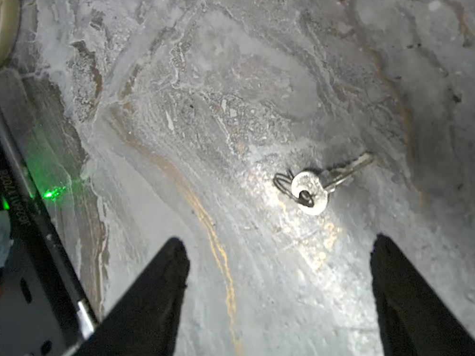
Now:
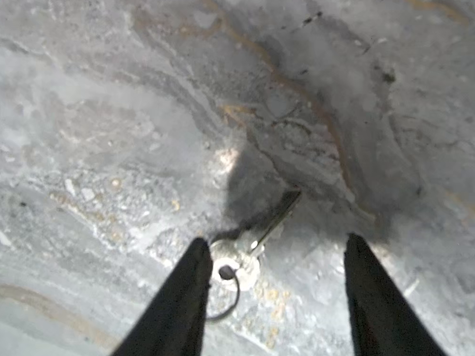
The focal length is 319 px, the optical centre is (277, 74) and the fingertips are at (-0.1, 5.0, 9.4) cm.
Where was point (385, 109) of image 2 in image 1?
[448, 119]
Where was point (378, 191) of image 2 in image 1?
[429, 176]
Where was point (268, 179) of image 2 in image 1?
[352, 141]
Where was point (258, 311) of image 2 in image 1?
[316, 236]
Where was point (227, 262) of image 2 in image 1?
[306, 189]
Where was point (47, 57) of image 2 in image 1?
[242, 23]
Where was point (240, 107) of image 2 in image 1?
[349, 87]
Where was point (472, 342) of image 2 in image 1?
out of view
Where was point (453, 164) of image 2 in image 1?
out of view
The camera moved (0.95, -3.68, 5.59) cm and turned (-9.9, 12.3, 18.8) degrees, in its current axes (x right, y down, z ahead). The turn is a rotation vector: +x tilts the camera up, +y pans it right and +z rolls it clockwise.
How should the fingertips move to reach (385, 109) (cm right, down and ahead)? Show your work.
Same point in image 1: (448, 119)
Lens distortion: small
Without the rotation = (448, 119) rotated by (9.9, -12.3, -18.8) degrees = (365, 21)
Parallax in y = 21 - 109 = -88 px
Pixels from centre = 21 - 74 = -53 px
Depth = (focal length * move down - pixels from centre * move ahead) / parallax = (319 * (-3.68) - (-53) * 5.59) / (-88) = (-1173.92 - (-296.27)) / (-88) = -877.65 / (-88) = 10.0 cm
Right of the camera = (x - centre x) * depth / focal length = (385 - 277) * 10.0 / 319 = 3.4 cm
Down from the camera = (y - centre y) * depth / focal length = (109 - 74) * 10.0 / 319 = 1.1 cm
Offset = (right, down, depth) - fingertips = (3.4, 1.1, 10.0) - (-0.1, 5.0, 9.4) = (3.5, -3.9, 0.6) cm
Is that point where the fingertips would close? no
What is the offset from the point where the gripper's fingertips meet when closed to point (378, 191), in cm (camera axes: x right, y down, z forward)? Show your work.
Same point in image 1: (429, 176)
Lens distortion: small
Without the rotation = (429, 176) rotated by (9.9, -12.3, -18.8) degrees = (363, 75)
Parallax in y = 75 - 191 = -116 px
Pixels from centre = 75 - 74 = 1 px
Depth = (focal length * move down - pixels from centre * move ahead) / parallax = (319 * (-3.68) - 1 * 5.59) / (-116) = (-1173.92 - 5.59) / (-116) = -1179.51 / (-116) = 10.2 cm
Right of the camera: about 3.3 cm
Down from the camera: about 3.5 cm
Offset = (right, down, depth) - fingertips = (3.3, 3.5, 10.2) - (-0.1, 5.0, 9.4) = (3.4, -1.5, 0.8) cm
Is that point where the fingertips would close? maybe
